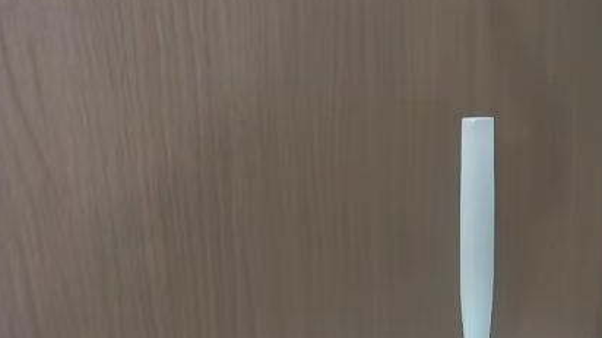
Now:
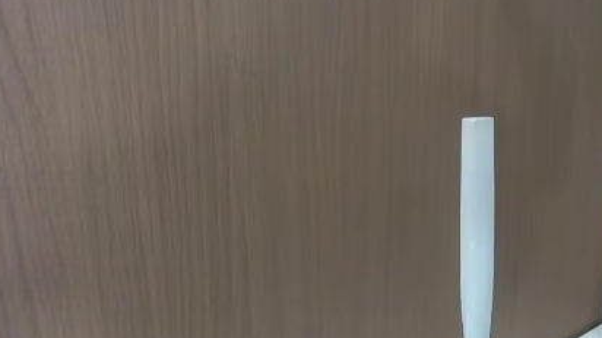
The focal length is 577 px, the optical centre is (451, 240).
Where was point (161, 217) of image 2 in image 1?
[167, 264]
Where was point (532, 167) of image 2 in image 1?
[530, 193]
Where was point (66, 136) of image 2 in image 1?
[74, 193]
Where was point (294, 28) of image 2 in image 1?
[291, 75]
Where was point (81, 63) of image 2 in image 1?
[87, 123]
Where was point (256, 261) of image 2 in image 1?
[260, 301]
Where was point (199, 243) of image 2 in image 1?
[204, 287]
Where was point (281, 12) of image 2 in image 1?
[278, 60]
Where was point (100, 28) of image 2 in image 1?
[105, 88]
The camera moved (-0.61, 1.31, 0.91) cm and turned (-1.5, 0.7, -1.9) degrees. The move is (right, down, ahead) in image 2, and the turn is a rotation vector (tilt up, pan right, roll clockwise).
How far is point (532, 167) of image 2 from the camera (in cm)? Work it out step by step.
In image 1: (530, 193)
Lens distortion: small
Corrected for the turn = (530, 193) rotated by (1.5, -0.7, 1.9) degrees = (525, 180)
Shift in y = 180 - 167 = 13 px
Pixels from centre = 180 - 240 = -60 px
Depth = (focal length × move down - pixels from centre × move ahead) / shift = (577 × 1.31 - (-60) × 0.91) / 13 = (755.87 - (-54.6)) / 13 = 810.47 / 13 = 62.3 cm
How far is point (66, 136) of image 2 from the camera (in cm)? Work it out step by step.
In image 1: (74, 193)
Lens distortion: small
Corrected for the turn = (74, 193) rotated by (1.5, -0.7, 1.9) degrees = (65, 165)
Shift in y = 165 - 136 = 29 px
Pixels from centre = 165 - 240 = -75 px
Depth = (focal length × move down - pixels from centre × move ahead) / shift = (577 × 1.31 - (-75) × 0.91) / 29 = (755.87 - (-68.25)) / 29 = 824.12 / 29 = 28.4 cm
